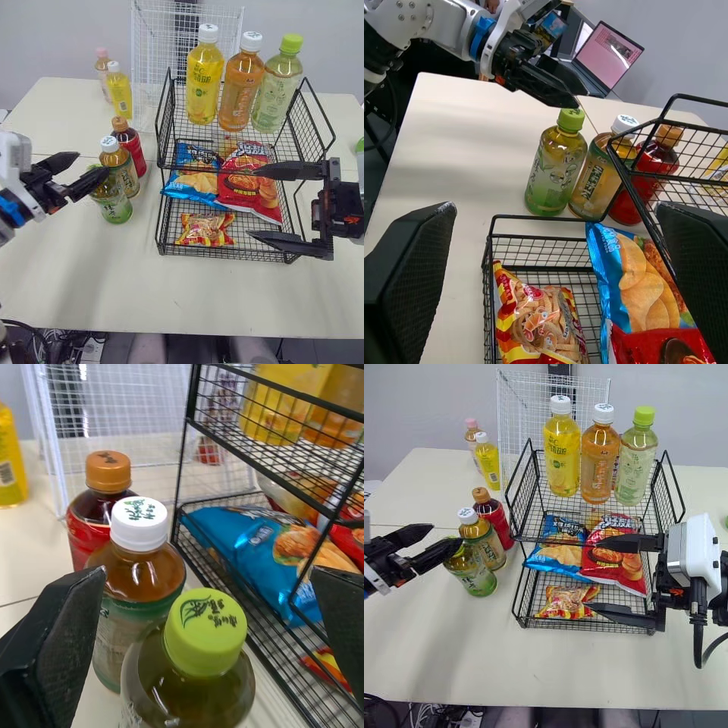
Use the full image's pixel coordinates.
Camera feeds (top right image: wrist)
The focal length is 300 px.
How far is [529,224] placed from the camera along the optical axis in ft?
1.282

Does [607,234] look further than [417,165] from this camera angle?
No

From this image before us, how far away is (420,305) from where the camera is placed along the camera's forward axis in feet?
0.229

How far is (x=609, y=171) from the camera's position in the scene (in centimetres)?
36.7

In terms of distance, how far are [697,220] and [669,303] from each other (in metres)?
0.209

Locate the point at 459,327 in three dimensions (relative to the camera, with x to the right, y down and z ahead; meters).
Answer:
(-0.082, 0.138, 0.274)

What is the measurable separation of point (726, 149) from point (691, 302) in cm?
49.8

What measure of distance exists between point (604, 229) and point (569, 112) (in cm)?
13.2

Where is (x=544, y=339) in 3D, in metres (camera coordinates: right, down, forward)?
(-0.001, 0.127, 0.235)

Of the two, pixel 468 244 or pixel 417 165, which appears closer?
pixel 468 244

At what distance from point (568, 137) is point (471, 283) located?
0.194 meters

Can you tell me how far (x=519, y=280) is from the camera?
0.268m

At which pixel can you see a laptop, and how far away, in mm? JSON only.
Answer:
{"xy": [606, 56], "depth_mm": 1195}

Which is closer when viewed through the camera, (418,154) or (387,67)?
(387,67)

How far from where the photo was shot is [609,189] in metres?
0.382

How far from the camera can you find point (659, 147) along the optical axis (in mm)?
378

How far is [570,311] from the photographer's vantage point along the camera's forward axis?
271mm

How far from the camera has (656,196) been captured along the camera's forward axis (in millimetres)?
413
